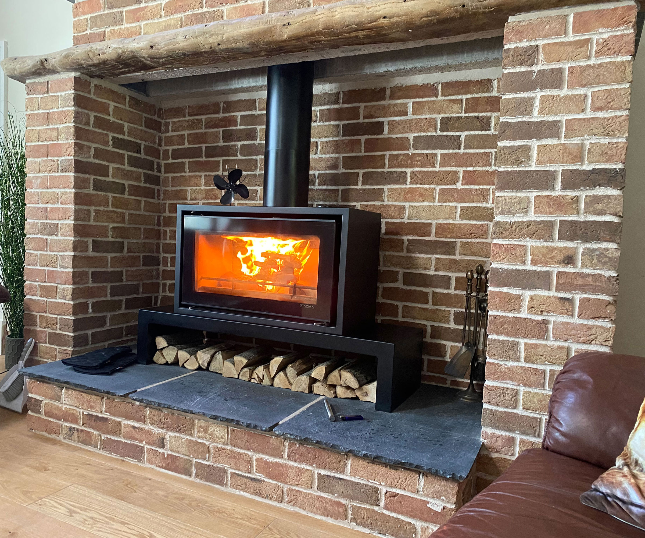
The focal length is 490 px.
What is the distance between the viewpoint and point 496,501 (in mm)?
1125

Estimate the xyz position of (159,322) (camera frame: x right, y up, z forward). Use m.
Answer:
(-0.83, -0.27, 2.50)

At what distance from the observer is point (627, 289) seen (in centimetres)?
220

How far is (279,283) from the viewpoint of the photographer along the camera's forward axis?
228 cm

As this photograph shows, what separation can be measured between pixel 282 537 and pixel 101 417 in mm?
1064

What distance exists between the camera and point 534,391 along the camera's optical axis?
1.68 m

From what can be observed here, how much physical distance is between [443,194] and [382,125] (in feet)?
1.57

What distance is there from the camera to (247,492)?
1898 mm

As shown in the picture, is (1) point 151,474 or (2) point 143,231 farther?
(2) point 143,231

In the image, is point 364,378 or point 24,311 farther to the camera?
point 24,311

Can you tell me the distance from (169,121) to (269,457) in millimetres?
2175

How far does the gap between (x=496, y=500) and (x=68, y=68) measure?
2710 mm

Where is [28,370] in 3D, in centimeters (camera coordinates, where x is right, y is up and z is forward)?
(-145, -50, 241)

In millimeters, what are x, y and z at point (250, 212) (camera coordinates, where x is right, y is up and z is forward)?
(-329, 260, 2252)

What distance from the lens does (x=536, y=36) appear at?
165 cm

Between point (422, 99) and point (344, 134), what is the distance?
0.43m

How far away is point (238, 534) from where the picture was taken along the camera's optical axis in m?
1.64

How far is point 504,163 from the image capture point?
1.71 metres

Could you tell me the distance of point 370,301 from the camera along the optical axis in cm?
234

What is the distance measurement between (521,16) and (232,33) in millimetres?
1156

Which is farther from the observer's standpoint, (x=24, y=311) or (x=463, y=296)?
(x=24, y=311)
